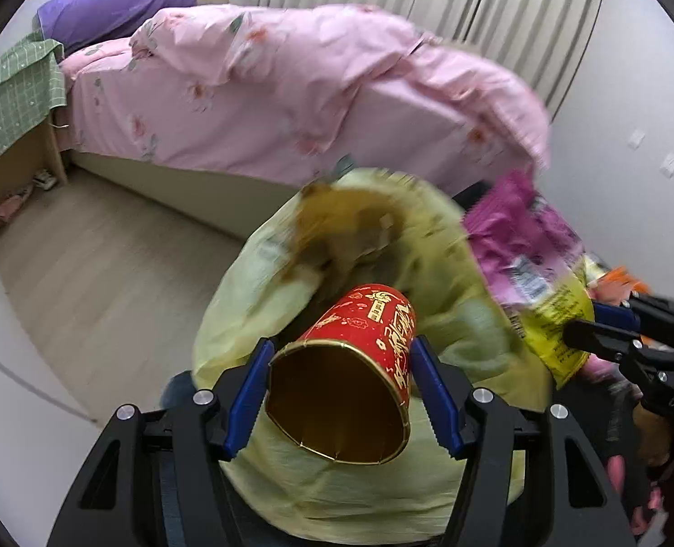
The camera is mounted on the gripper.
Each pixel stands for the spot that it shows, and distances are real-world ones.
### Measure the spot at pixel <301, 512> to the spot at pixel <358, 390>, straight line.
~84 mm

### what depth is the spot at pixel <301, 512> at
Estimated at 111 mm.

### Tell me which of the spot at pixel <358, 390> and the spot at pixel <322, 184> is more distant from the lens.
The spot at pixel <322, 184>, I'd say.

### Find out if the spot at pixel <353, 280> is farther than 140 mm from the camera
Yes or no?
yes

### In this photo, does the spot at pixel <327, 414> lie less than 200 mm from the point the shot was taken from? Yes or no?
yes

